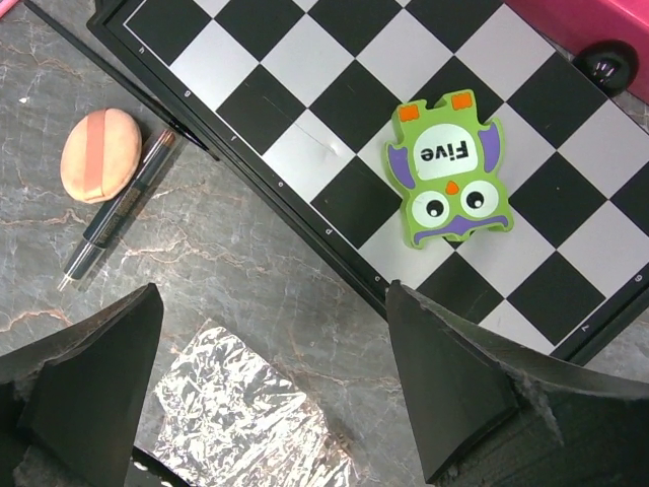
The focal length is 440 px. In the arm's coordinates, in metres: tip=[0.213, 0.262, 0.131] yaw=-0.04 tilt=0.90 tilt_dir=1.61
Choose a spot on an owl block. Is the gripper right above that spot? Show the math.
Owl block: pixel (442, 157)
Spot straight below the gripper: (293, 273)
Error right in the picture ≈ 0.074 m
Error up in the picture ≈ 0.058 m
Picture right, in the arm's axes = (cos(yaw), sin(yaw)) = (cos(-0.04), sin(-0.04)) = (0.999, -0.040)
Picture up, in the arm's axes = (-sin(yaw), cos(yaw)) = (0.040, 0.999)
Move = error right × picture right + error up × picture up = 0.074 × (0.999, -0.040) + 0.058 × (0.040, 0.999) = (0.076, 0.055) m
Goal = tip + move = (0.213, 0.262) + (0.076, 0.055) = (0.289, 0.317) m
Length of the move = √(0.076² + 0.055²) = 0.094 m
Lined up (within 0.02 m)? 0.094 ≥ 0.02, so no
